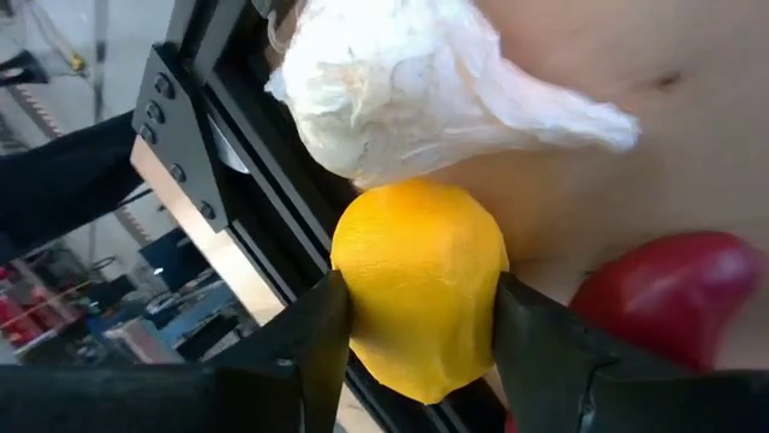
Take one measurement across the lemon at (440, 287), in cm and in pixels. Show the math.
Actual size ≈ 3.7 cm
Edges: (354, 307), (499, 274)
Apparent size = √((499 − 354)² + (307 − 274)²) = 149 px
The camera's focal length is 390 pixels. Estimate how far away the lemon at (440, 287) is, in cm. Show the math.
Depth = focal length × actual size / apparent size = 390 × 3.7 / 149 = 9.7 cm
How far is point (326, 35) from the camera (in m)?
0.066
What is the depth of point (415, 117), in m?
0.069
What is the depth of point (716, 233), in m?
0.079
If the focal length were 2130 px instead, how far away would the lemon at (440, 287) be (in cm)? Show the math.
Depth = focal length × actual size / apparent size = 2130 × 3.7 / 149 = 52.9 cm
